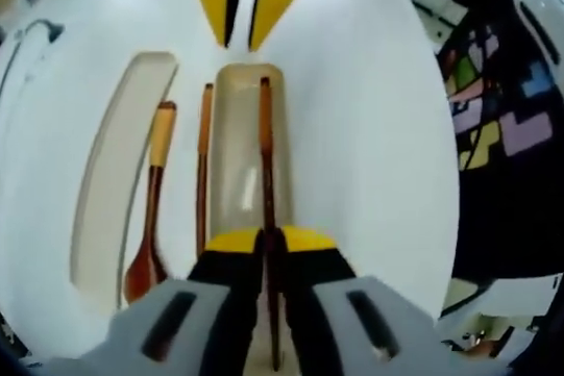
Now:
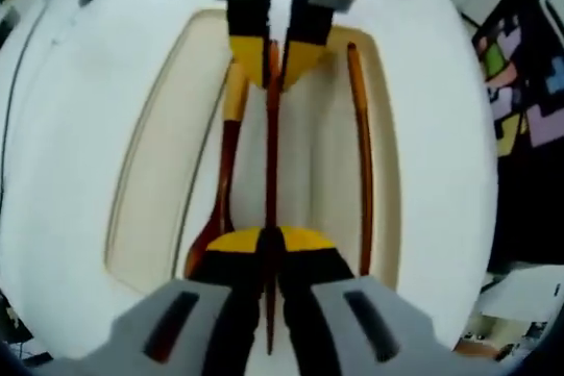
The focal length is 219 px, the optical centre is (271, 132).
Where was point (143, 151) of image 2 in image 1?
[96, 184]
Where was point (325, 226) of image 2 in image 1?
hidden
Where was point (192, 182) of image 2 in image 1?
[132, 214]
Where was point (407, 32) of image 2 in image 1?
[358, 54]
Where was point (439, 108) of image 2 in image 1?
[387, 137]
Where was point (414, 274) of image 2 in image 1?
hidden
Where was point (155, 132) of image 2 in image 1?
[105, 168]
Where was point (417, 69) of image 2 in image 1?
[364, 95]
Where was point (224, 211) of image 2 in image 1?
[155, 241]
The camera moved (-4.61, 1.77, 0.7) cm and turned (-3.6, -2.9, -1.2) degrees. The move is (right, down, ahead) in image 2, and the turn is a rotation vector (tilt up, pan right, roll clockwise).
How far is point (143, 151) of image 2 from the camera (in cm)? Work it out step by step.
Match in image 1: (96, 184)
Lens distortion: too large to triangulate
Depth ≈ 13.4 cm
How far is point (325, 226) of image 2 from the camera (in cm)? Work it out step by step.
Match in image 1: hidden, so can't triangulate
Depth ≈ 12.1 cm
